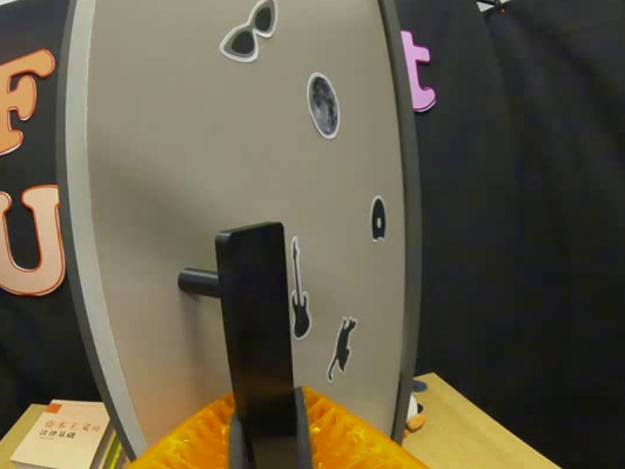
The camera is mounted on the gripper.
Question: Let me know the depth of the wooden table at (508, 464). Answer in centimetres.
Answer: The depth is 51.5 centimetres.

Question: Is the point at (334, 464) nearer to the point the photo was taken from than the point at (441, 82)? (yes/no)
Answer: Yes.

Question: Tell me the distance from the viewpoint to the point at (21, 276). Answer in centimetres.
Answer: Roughly 69.5 centimetres.

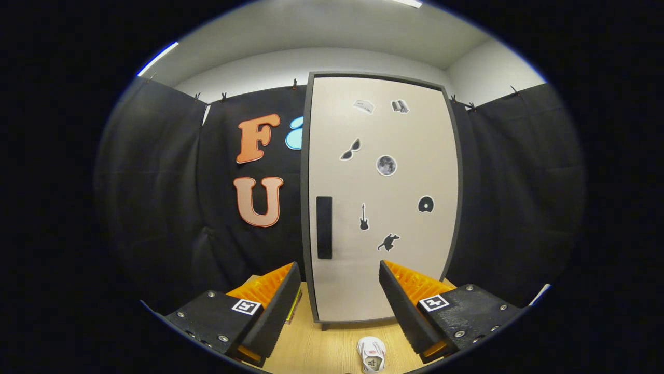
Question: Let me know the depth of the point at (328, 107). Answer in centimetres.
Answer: The depth is 32.5 centimetres.

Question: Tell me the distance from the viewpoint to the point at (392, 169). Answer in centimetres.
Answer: Roughly 33.1 centimetres.

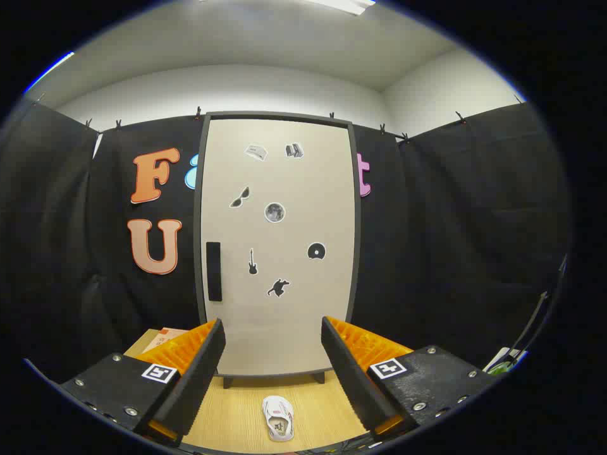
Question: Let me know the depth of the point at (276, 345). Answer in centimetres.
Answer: The depth is 44.0 centimetres.

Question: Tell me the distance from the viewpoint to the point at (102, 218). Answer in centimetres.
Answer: Roughly 66.1 centimetres.

